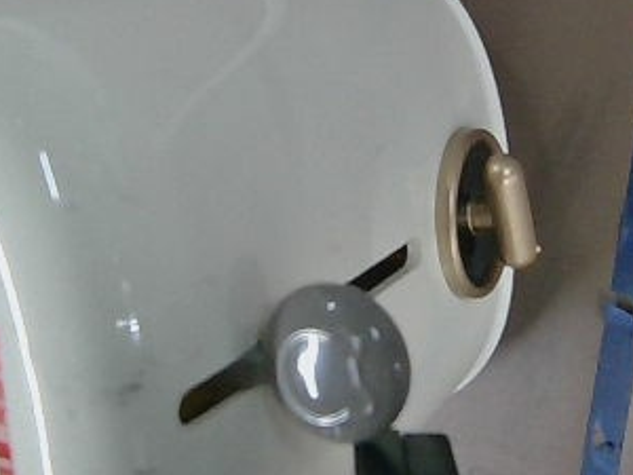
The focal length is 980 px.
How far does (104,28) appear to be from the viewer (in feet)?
0.52

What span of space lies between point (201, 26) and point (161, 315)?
57 mm

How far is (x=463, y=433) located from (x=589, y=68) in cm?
11.6

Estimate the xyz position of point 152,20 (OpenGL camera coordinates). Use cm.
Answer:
(-2.8, 3.7, -16.6)

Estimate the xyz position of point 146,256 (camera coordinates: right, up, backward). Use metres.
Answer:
(-0.024, -0.003, -0.142)

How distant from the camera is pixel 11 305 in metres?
0.14

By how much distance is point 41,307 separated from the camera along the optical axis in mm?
135

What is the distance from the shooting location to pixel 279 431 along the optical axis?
163 millimetres

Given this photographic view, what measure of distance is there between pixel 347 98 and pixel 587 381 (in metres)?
0.13

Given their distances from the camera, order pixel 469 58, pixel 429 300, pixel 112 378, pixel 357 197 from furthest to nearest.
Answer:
pixel 469 58 → pixel 429 300 → pixel 357 197 → pixel 112 378

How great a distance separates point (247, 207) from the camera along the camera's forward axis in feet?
0.52

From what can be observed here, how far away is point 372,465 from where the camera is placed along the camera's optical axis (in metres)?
0.15

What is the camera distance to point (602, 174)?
0.25 metres

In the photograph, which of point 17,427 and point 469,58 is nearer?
point 17,427

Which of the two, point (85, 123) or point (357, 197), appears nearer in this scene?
point (85, 123)

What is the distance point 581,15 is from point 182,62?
12.5 centimetres

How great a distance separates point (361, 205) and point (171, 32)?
0.05 metres

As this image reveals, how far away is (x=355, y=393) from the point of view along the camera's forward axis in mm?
143

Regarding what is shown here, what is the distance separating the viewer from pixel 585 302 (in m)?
0.27

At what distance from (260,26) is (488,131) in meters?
0.08

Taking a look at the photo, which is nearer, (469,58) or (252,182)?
(252,182)

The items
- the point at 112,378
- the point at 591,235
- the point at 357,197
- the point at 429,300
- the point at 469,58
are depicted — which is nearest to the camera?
the point at 112,378

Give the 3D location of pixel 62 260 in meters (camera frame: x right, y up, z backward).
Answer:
(-0.035, -0.003, -0.135)
